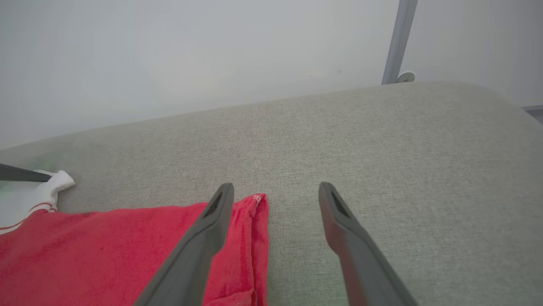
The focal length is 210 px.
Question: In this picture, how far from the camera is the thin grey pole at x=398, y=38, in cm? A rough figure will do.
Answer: Maybe 44 cm.

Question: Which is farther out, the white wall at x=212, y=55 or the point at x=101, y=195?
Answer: The white wall at x=212, y=55, it's more distant.

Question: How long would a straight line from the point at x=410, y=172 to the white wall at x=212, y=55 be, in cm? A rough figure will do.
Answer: About 42 cm apart.

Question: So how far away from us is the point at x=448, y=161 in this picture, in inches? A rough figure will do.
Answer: 9 in.

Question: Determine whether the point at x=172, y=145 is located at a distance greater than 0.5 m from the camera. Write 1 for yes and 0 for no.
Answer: 0

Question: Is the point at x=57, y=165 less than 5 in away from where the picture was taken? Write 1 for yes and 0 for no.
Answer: 0

